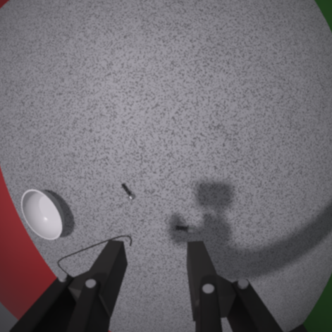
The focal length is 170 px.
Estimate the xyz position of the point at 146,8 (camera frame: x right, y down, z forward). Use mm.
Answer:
(-38, -287, 215)

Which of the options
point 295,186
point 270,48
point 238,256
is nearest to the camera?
point 270,48

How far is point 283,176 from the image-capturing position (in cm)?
27.9

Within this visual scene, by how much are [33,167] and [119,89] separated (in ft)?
0.771

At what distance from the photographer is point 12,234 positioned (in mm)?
1112

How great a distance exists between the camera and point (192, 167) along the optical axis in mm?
275

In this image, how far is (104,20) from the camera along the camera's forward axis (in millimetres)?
219

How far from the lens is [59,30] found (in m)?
0.218

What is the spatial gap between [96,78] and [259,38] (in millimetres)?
308

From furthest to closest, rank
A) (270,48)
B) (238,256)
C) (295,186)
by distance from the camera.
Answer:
(238,256) → (295,186) → (270,48)

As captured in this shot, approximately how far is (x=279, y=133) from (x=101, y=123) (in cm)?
31.7

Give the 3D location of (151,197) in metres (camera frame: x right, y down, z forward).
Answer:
(-0.025, 0.054, 0.285)

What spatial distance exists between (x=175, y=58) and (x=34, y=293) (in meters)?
2.813

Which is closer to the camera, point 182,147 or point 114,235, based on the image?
point 182,147

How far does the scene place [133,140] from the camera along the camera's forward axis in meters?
0.266

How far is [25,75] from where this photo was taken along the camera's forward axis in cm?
23.4

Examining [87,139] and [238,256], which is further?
[238,256]

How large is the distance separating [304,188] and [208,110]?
27.6 centimetres

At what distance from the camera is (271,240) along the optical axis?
1.016 feet

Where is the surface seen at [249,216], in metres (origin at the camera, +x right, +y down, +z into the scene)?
(0.164, 0.098, 0.295)

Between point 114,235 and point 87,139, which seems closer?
point 87,139

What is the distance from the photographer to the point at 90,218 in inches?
11.60

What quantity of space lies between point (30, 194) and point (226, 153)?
381 mm
